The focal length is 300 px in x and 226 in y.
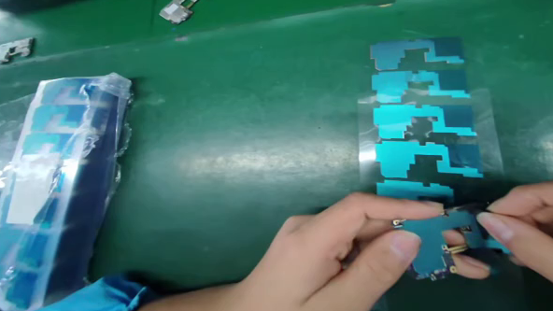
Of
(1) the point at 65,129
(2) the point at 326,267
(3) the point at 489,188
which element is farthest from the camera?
(1) the point at 65,129

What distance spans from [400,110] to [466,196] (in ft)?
0.278

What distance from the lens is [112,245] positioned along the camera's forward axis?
0.303 meters

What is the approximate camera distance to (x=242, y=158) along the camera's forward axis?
26.3cm

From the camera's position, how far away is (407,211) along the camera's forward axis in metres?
0.177

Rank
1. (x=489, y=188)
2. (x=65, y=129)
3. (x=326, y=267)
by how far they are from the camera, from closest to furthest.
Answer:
(x=326, y=267) < (x=489, y=188) < (x=65, y=129)

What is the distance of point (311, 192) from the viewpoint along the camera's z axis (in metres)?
0.244

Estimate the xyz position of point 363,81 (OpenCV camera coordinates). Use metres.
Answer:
(0.071, -0.078, 0.227)

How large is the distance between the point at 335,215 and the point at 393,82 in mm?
136

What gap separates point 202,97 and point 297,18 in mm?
134

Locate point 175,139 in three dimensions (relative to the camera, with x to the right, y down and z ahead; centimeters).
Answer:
(-9.4, -2.1, 28.6)

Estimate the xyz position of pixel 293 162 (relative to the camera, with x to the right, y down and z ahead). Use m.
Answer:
(0.014, 0.006, 0.248)

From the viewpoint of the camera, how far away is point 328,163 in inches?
9.39

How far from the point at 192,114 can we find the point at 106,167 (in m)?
0.105

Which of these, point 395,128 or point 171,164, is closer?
point 395,128

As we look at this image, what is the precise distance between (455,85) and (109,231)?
33.6cm

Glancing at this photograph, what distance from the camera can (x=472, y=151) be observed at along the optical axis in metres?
0.208

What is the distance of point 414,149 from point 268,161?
0.367ft

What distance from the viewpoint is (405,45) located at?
21.6 cm

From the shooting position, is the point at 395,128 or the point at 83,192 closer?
the point at 395,128

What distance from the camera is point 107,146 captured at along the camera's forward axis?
0.298 meters

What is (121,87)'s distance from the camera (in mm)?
289

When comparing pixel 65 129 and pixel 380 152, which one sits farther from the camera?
pixel 65 129
